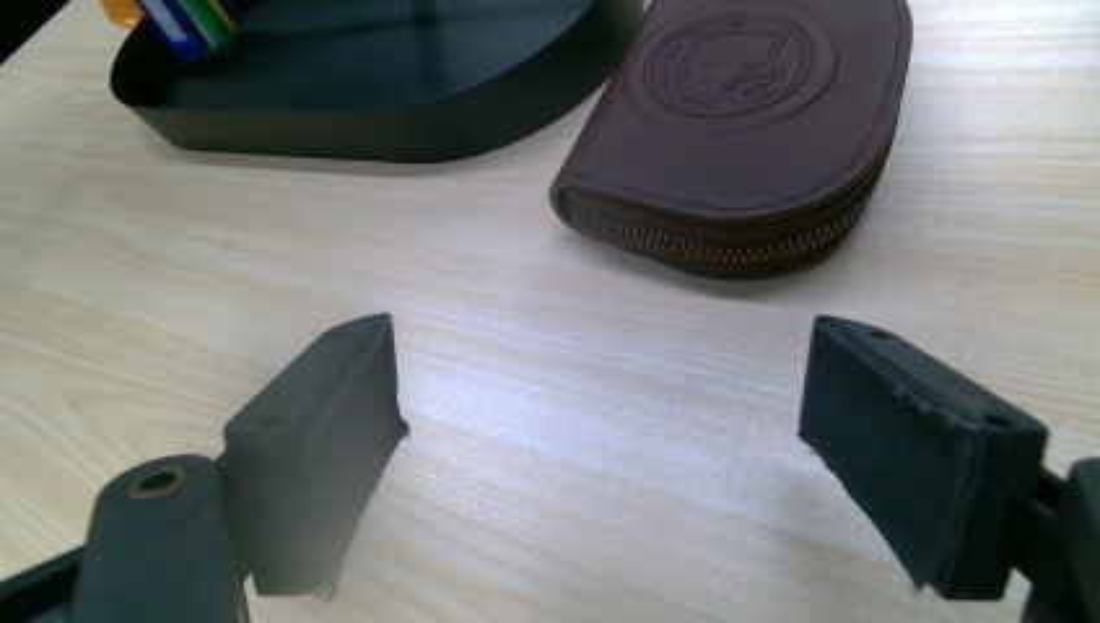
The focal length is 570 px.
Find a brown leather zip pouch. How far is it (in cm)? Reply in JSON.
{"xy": [727, 159], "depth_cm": 14.9}
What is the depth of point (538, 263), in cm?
18.4
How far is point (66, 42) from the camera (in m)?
0.435
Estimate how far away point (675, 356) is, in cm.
15.4
